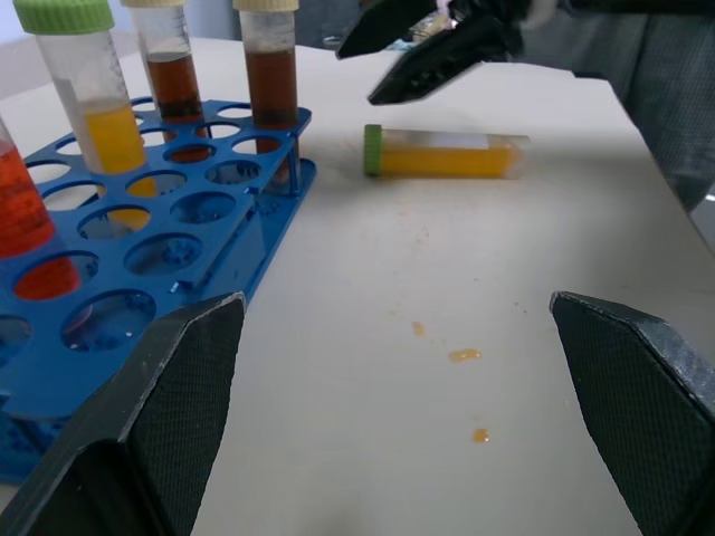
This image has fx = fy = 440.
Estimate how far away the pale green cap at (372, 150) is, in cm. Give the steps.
True span ≈ 3.5 cm
Endpoints: (372, 125), (372, 175)
Span in the image = 175 - 125 = 50 px
Distance from the camera = focal length · true span / span in the image = 440 · 3.5 / 50 = 30.8 cm
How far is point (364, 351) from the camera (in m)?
0.19
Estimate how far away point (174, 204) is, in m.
0.20
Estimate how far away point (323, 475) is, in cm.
14.6
